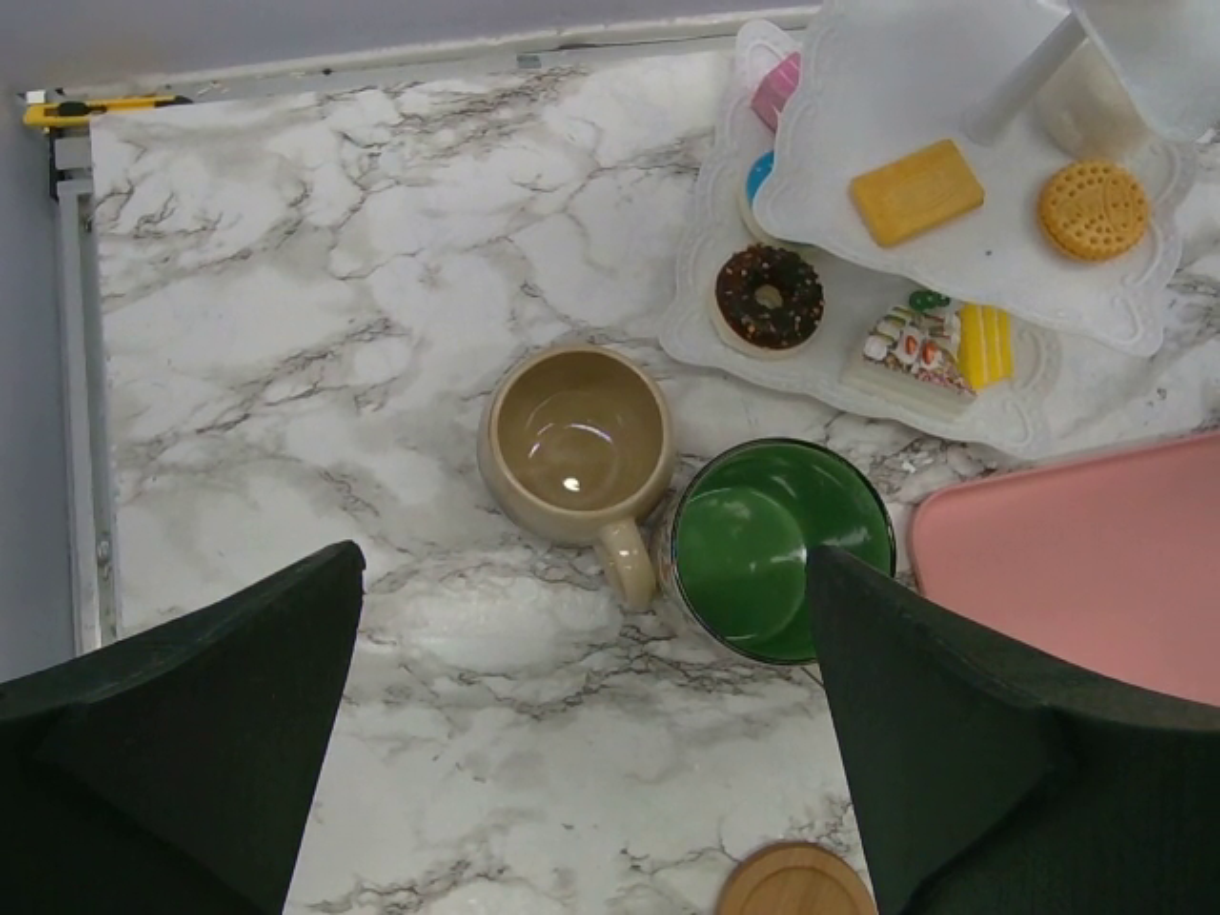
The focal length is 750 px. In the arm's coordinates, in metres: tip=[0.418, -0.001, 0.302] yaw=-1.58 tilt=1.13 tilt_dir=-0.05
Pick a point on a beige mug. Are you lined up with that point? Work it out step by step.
Beige mug: at (578, 456)
Where the gripper would land if lowered straight down: (556, 625)
Offset right in the image ≈ 0.009 m
Offset up in the image ≈ 0.093 m
Image right, in the arm's axes = (cos(yaw), sin(yaw)) = (cos(-1.58), sin(-1.58)) = (-0.009, -1.000)
Image up, in the arm's axes = (-sin(yaw), cos(yaw)) = (1.000, -0.009)
Move = offset right · image right + offset up · image up = 0.009 · (-0.009, -1.000) + 0.093 · (1.000, -0.009) = (0.093, -0.010) m
Target = tip + move = (0.418, -0.001) + (0.093, -0.010) = (0.511, -0.011) m
Length of the move = √(0.093² + (-0.010)²) = 0.094 m
Lined up (within 0.02 m)? 0.094 ≥ 0.02, so no
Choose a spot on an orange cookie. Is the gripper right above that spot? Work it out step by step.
Orange cookie: at (1095, 204)
Where the gripper would land if lowered straight down: (556, 625)
Offset right in the image ≈ 0.241 m
Offset up in the image ≈ 0.185 m
Image right, in the arm's axes = (cos(yaw), sin(yaw)) = (cos(-1.58), sin(-1.58)) = (-0.009, -1.000)
Image up, in the arm's axes = (-sin(yaw), cos(yaw)) = (1.000, -0.009)
Move = offset right · image right + offset up · image up = 0.241 · (-0.009, -1.000) + 0.185 · (1.000, -0.009) = (0.183, -0.243) m
Target = tip + move = (0.418, -0.001) + (0.183, -0.243) = (0.601, -0.244) m
Length of the move = √(0.183² + (-0.243)²) = 0.304 m
Lined up (within 0.02 m)? 0.304 ≥ 0.02, so no
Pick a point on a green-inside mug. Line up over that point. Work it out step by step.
Green-inside mug: at (738, 532)
Where the gripper would land if lowered straight down: (556, 625)
Offset right in the image ≈ 0.087 m
Offset up in the image ≈ 0.042 m
Image right, in the arm's axes = (cos(yaw), sin(yaw)) = (cos(-1.58), sin(-1.58)) = (-0.009, -1.000)
Image up, in the arm's axes = (-sin(yaw), cos(yaw)) = (1.000, -0.009)
Move = offset right · image right + offset up · image up = 0.087 · (-0.009, -1.000) + 0.042 · (1.000, -0.009) = (0.041, -0.087) m
Target = tip + move = (0.418, -0.001) + (0.041, -0.087) = (0.459, -0.088) m
Length of the move = √(0.041² + (-0.087)²) = 0.096 m
Lined up to begin with (within 0.02 m)? 0.096 ≥ 0.02, so no
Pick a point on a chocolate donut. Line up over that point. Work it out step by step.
Chocolate donut: at (769, 294)
Where the gripper would land if lowered straight down: (556, 625)
Offset right in the image ≈ 0.121 m
Offset up in the image ≈ 0.193 m
Image right, in the arm's axes = (cos(yaw), sin(yaw)) = (cos(-1.58), sin(-1.58)) = (-0.009, -1.000)
Image up, in the arm's axes = (-sin(yaw), cos(yaw)) = (1.000, -0.009)
Move = offset right · image right + offset up · image up = 0.121 · (-0.009, -1.000) + 0.193 · (1.000, -0.009) = (0.192, -0.123) m
Target = tip + move = (0.418, -0.001) + (0.192, -0.123) = (0.610, -0.124) m
Length of the move = √(0.192² + (-0.123)²) = 0.228 m
Lined up to begin with (within 0.02 m)? 0.228 ≥ 0.02, so no
